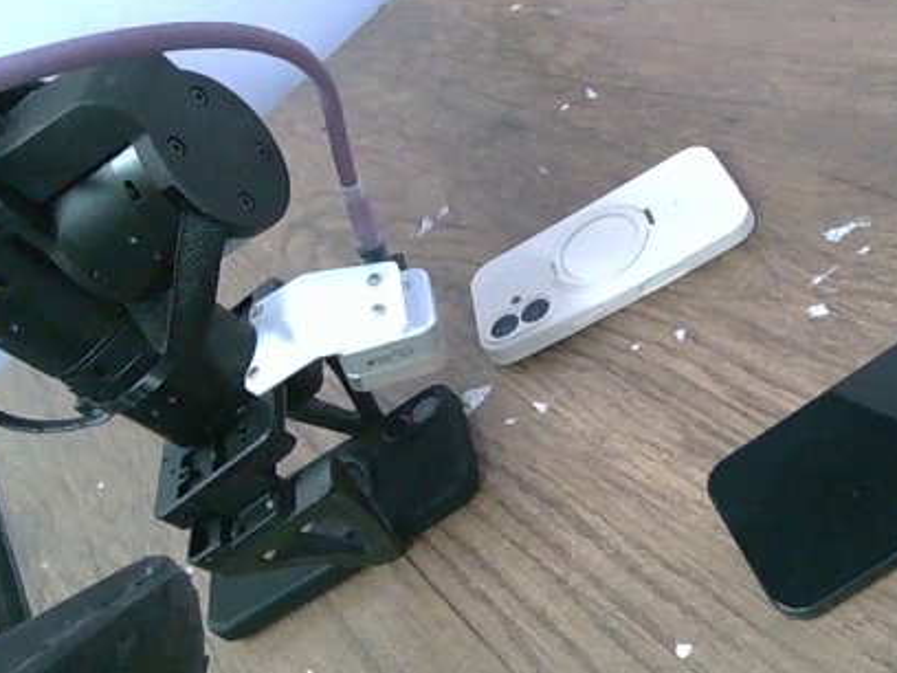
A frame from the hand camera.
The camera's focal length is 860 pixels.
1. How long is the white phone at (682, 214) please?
15.2 cm
